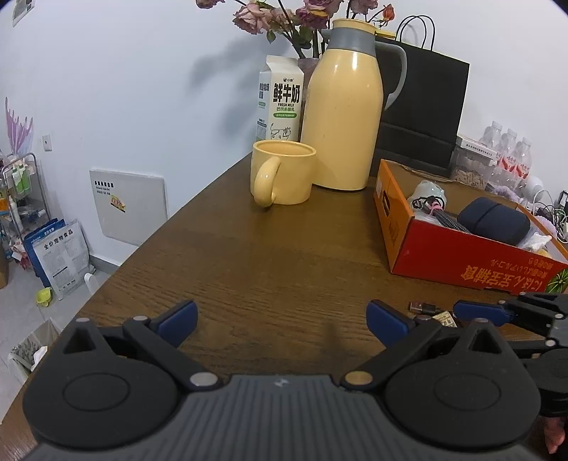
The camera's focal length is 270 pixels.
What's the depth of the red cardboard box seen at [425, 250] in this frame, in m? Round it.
The camera is 0.25 m from the red cardboard box seen at [425, 250].
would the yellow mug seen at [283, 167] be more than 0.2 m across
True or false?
False
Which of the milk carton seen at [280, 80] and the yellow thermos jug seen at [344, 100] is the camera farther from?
The milk carton is farther.
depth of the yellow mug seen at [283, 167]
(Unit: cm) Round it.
I'd say 35 cm.
